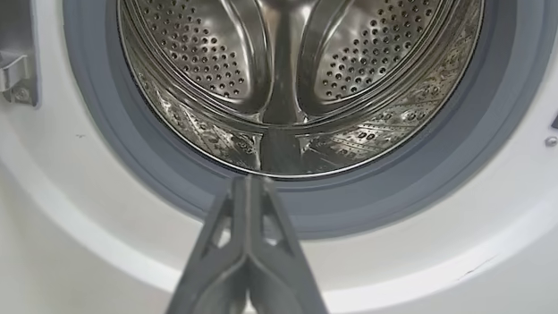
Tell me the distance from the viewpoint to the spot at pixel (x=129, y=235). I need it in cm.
Maybe 41.4 cm.
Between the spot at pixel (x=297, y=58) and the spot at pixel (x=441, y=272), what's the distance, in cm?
Close to 41.6 cm.
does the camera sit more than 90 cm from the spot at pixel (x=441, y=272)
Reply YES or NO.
NO
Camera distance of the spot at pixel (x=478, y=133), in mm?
The camera is 354 mm from the spot at pixel (x=478, y=133).
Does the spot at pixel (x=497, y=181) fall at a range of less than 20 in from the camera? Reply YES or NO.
YES
